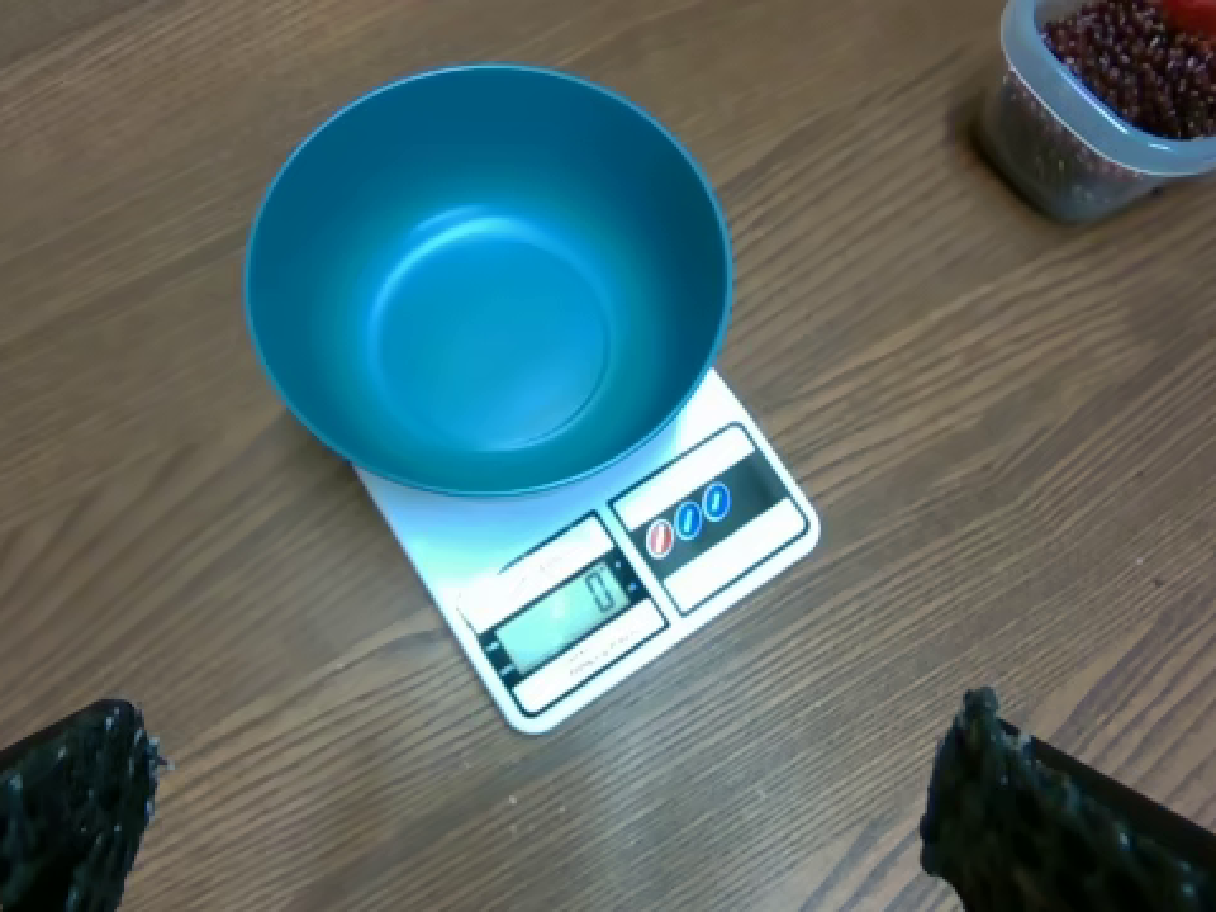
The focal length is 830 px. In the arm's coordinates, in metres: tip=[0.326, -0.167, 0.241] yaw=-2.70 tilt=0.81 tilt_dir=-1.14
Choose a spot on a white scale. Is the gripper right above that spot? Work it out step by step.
White scale: pixel (581, 573)
Going straight down, the gripper lands at: (540, 756)
Error right in the image ~ 0.015 m
Error up in the image ~ 0.069 m
Image right, in the arm's axes = (cos(yaw), sin(yaw)) = (cos(-2.70), sin(-2.70)) = (-0.904, -0.427)
Image up, in the arm's axes = (-sin(yaw), cos(yaw)) = (0.427, -0.904)
Move = error right * image right + error up * image up = 0.015 * (-0.904, -0.427) + 0.069 * (0.427, -0.904) = (0.016, -0.069) m
New position = tip + move = (0.326, -0.167) + (0.016, -0.069) = (0.342, -0.236) m
Distance to move = sqrt(0.016**2 + (-0.069)**2) = 0.071 m
Lined up (within 0.02 m)? 0.071 >= 0.02, so no
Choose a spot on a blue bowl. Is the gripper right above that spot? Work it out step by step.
Blue bowl: pixel (490, 249)
Going straight down, the gripper lands at: (540, 756)
Error right in the image ~ -0.025 m
Error up in the image ~ 0.204 m
Image right, in the arm's axes = (cos(yaw), sin(yaw)) = (cos(-2.70), sin(-2.70)) = (-0.904, -0.427)
Image up, in the arm's axes = (-sin(yaw), cos(yaw)) = (0.427, -0.904)
Move = error right * image right + error up * image up = -0.025 * (-0.904, -0.427) + 0.204 * (0.427, -0.904) = (0.110, -0.174) m
New position = tip + move = (0.326, -0.167) + (0.110, -0.174) = (0.436, -0.341) m
Distance to move = sqrt(0.110**2 + (-0.174)**2) = 0.206 m
Lined up (within 0.02 m)? 0.206 >= 0.02, so no
